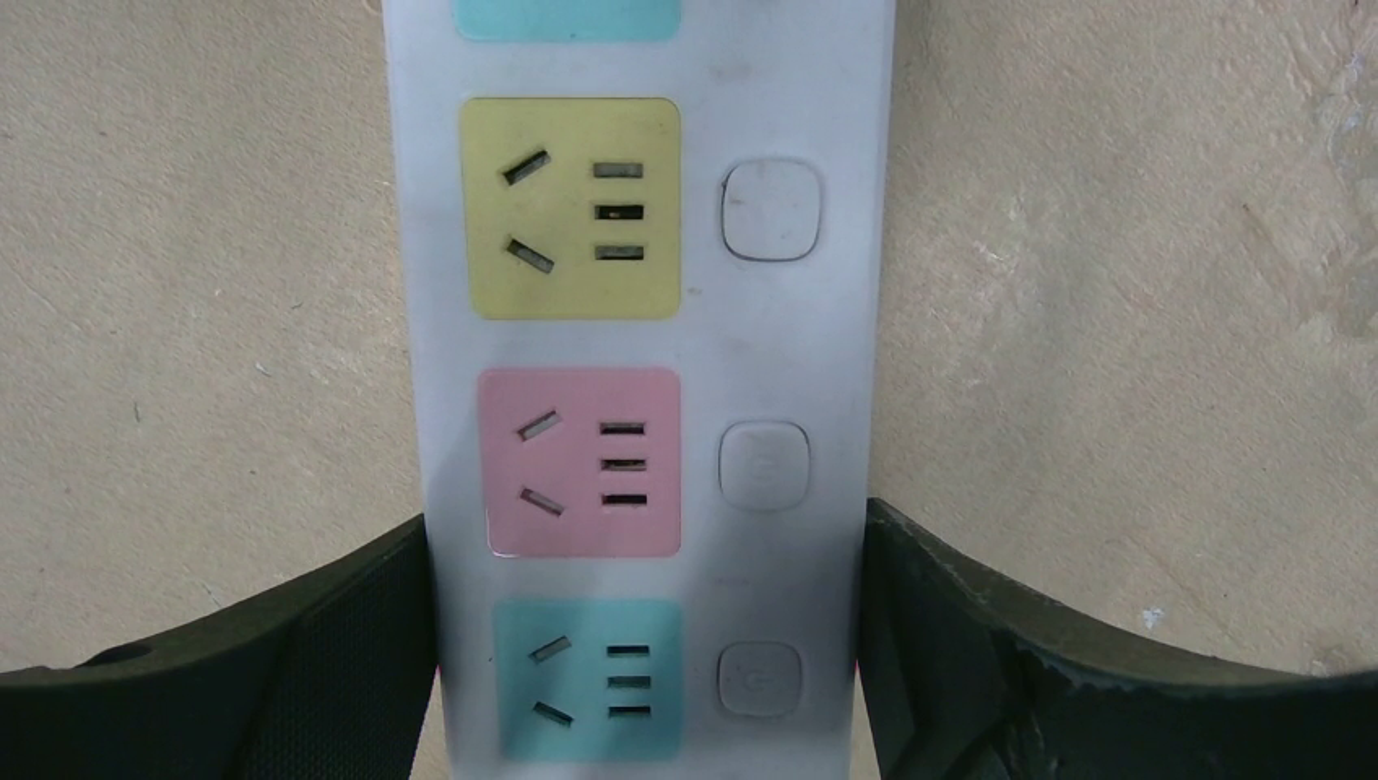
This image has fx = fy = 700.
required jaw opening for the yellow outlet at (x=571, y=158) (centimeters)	3.4
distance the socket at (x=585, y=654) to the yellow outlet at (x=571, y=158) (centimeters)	8.4
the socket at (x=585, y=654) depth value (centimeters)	12.4
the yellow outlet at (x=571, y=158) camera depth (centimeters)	10.8
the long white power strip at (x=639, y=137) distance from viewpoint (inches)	4.2
